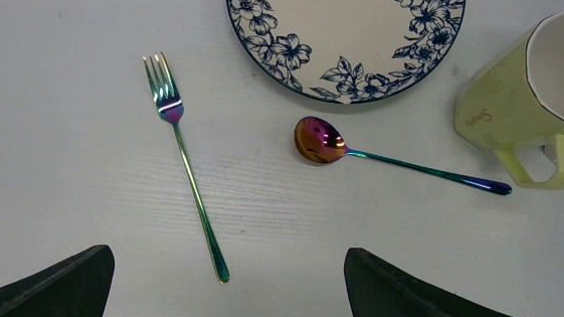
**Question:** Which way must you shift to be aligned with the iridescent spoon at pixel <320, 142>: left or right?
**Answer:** Right.

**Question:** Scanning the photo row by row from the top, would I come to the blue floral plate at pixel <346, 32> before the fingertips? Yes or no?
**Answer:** Yes.

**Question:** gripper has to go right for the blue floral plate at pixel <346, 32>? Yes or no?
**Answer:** Yes.

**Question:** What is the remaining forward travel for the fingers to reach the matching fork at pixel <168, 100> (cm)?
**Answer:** 22.1 centimetres.

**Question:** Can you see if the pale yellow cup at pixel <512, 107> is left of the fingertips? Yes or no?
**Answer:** No.

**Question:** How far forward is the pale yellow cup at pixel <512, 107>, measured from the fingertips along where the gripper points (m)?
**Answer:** 0.149 metres.

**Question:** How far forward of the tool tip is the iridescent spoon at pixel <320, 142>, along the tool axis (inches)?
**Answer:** 6.9 inches.

